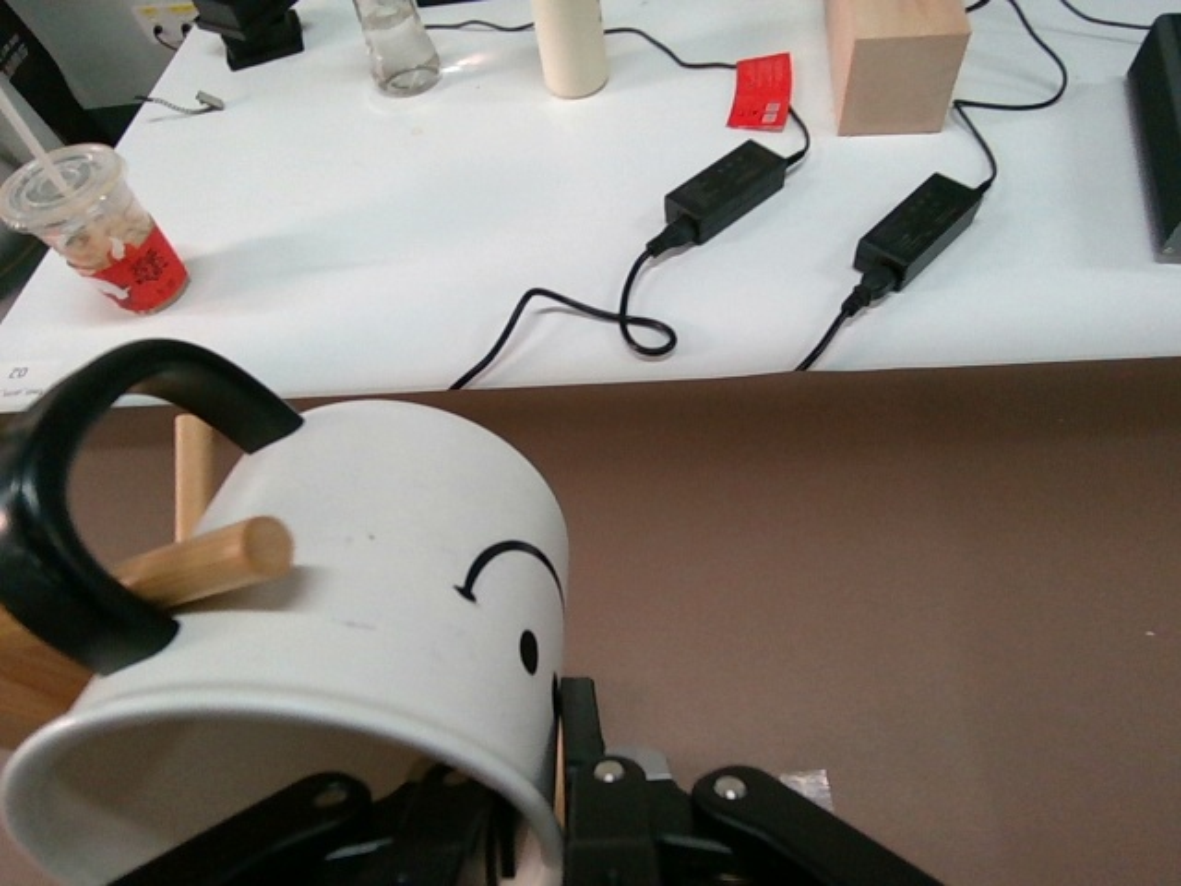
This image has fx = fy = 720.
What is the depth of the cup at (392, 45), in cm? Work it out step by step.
Actual size ≈ 6.6 cm
Edge pixels: (369, 51), (428, 36)
Size in pixels = √((428 - 369)² + (51 - 36)²) = 61 px
Depth = focal length · actual size / size in pixels = 720 · 6.6 / 61 = 77.9 cm
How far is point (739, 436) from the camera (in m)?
0.498
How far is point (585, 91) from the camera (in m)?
0.746
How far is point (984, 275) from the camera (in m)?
0.559
